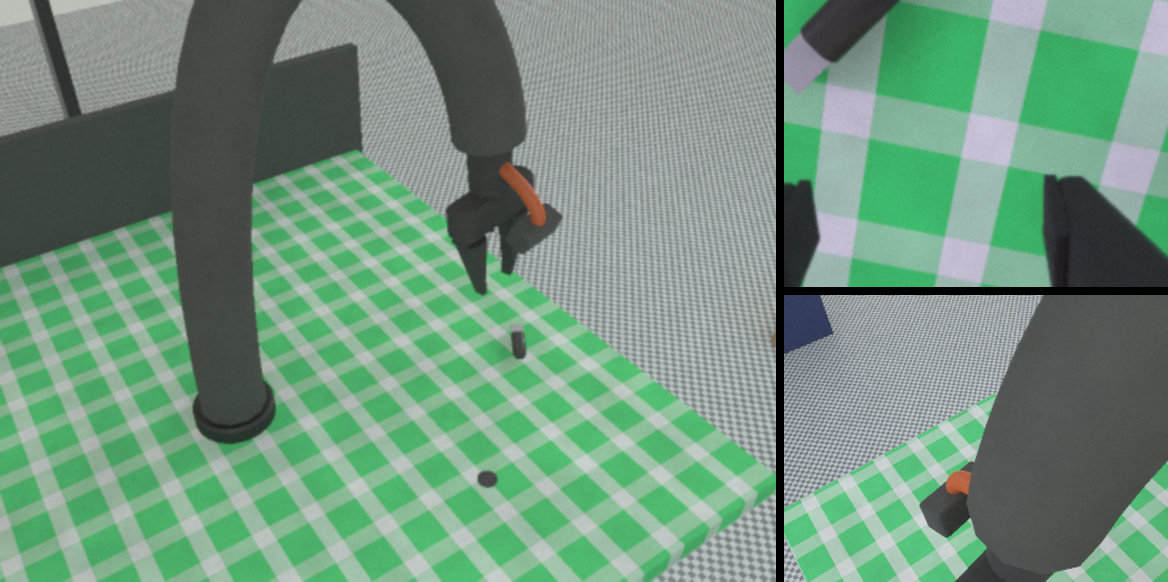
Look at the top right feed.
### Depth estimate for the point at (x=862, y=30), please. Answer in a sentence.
From the viewpoint of this photo, the point at (x=862, y=30) is 19.8 centimeters away.

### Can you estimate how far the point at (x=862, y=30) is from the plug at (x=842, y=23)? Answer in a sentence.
The distance from the plug at (x=842, y=23) to the point at (x=862, y=30) is 0.7 centimeters.

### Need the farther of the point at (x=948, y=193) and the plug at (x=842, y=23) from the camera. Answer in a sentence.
Out of the point at (x=948, y=193) and the plug at (x=842, y=23), the one further from the camera is the point at (x=948, y=193).

